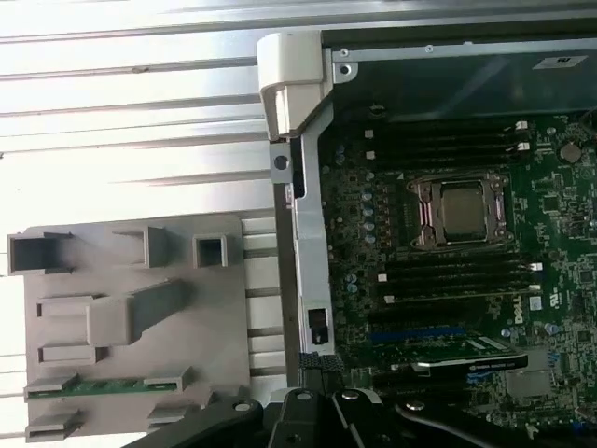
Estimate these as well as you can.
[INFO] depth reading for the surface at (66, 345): 356 millimeters
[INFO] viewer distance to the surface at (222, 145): 377 millimeters
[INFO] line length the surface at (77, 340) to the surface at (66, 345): 11 millimeters
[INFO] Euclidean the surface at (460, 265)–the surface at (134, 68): 383 millimeters
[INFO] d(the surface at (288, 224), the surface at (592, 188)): 306 millimeters
